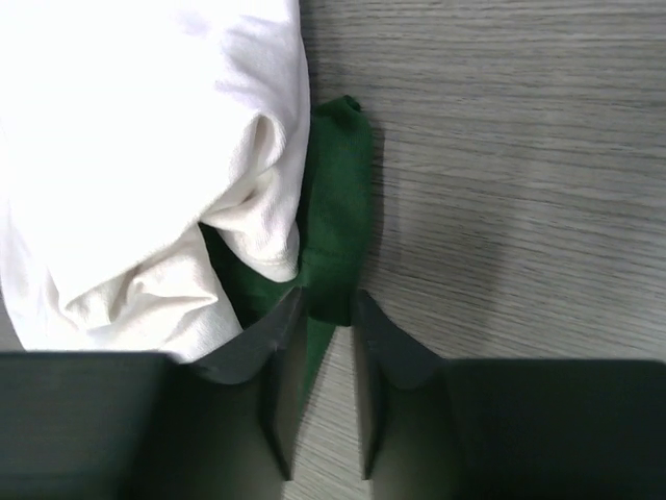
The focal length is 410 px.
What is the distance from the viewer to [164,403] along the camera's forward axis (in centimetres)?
3.2

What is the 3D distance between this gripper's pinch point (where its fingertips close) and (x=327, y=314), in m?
0.01

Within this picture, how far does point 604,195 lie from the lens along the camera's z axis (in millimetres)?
126

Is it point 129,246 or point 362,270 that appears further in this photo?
point 362,270

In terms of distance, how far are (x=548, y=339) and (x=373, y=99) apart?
0.352 ft

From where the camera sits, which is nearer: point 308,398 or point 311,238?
point 311,238

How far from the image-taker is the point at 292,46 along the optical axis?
133 mm

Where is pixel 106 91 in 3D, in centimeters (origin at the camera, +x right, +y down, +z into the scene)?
(-7.2, -5.0, 12.7)

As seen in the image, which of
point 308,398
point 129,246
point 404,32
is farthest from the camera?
point 308,398

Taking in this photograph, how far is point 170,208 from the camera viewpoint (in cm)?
11.6

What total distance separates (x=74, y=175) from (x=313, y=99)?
3.62 inches

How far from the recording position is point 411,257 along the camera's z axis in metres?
0.16

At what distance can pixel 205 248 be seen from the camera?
0.15 metres

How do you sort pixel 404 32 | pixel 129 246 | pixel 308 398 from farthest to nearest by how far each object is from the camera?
pixel 308 398 → pixel 404 32 → pixel 129 246

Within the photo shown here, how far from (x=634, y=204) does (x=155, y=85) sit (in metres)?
0.15

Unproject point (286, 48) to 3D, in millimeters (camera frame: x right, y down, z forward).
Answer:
(-15, -65, 130)

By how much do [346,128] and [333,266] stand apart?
0.169ft

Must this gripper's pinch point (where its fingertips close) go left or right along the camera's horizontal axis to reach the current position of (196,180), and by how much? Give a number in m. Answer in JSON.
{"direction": "left", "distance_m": 0.035}

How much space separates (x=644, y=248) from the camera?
0.12 metres

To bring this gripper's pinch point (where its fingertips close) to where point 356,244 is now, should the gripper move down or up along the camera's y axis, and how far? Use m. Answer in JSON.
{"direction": "up", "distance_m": 0.020}

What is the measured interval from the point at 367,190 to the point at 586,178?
7.2cm

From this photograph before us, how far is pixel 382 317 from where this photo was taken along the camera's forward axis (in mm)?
110

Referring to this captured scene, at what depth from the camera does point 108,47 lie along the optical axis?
5.17 inches

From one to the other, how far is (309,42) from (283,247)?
86 millimetres

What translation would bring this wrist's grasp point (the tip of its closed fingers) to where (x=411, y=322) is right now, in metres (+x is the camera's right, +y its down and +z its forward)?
(0.033, 0.011, 0.011)

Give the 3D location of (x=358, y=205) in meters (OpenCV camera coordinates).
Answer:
(0.009, -0.016, 0.153)

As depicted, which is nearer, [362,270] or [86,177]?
[86,177]
